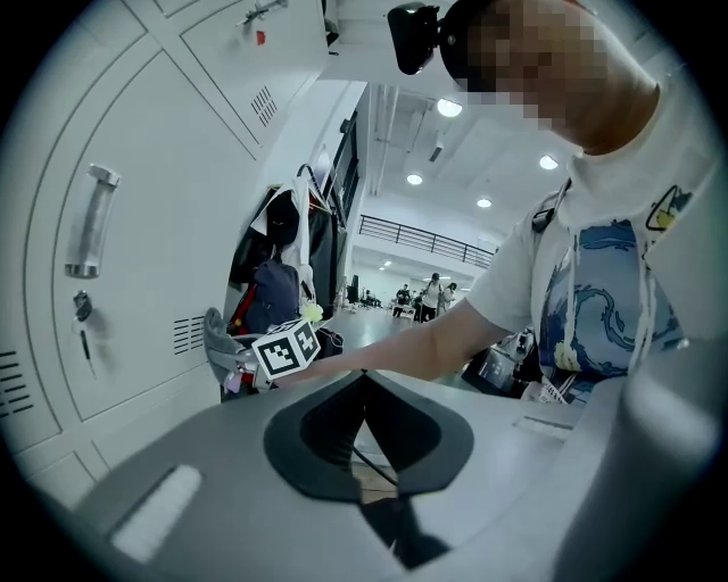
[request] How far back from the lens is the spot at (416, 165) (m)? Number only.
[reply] 4.53
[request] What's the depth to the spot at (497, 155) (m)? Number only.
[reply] 3.07
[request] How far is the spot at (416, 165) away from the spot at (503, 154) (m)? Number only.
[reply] 2.49
